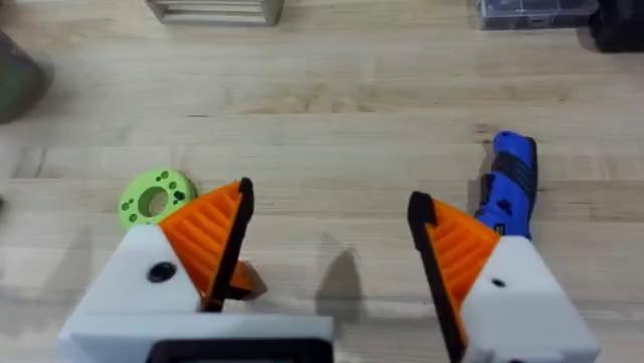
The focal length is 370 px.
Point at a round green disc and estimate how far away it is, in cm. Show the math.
Position in the image: (159, 192)
Edge pixels: (119, 217), (183, 176)
Span in pixels = sqrt((183 - 119)**2 + (217 - 176)**2) = 76 px
True span ~ 8.8 cm
Distance from the camera = focal length * true span / span in pixels = 370 * 8.8 / 76 = 42.8 cm
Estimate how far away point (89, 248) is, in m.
0.44
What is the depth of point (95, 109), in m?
0.52
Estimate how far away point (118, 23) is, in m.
0.58
